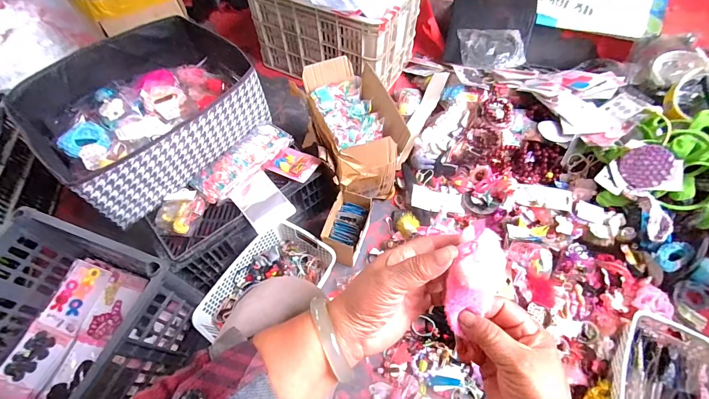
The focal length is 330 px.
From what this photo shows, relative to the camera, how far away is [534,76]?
105.7 cm

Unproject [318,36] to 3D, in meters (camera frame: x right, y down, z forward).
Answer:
(-0.117, -0.523, 1.066)

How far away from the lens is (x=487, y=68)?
1.11m

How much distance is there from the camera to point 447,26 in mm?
1241

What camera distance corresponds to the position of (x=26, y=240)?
655 millimetres

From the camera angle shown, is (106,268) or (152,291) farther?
(106,268)

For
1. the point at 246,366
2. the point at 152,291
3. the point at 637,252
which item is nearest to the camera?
the point at 246,366

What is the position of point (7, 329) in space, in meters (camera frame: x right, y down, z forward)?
(-0.723, 0.272, 0.692)

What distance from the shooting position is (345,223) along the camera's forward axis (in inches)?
32.87

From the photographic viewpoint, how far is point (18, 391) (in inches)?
25.70

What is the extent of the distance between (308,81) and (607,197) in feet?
2.73

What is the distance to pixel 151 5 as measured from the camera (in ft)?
3.68

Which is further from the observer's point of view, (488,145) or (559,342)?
(488,145)

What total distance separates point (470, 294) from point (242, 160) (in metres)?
0.59

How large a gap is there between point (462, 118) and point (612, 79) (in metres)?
0.47

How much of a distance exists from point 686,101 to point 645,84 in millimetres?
108

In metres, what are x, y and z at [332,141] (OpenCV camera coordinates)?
(-0.050, -0.130, 0.747)

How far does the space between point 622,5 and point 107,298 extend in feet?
5.99

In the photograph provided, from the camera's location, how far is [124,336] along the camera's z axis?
0.53 m

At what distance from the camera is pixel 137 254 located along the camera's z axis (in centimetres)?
67.7

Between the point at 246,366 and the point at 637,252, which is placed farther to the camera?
the point at 637,252

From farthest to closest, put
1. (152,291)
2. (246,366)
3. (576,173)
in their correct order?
(576,173)
(152,291)
(246,366)

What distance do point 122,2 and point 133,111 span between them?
645 mm
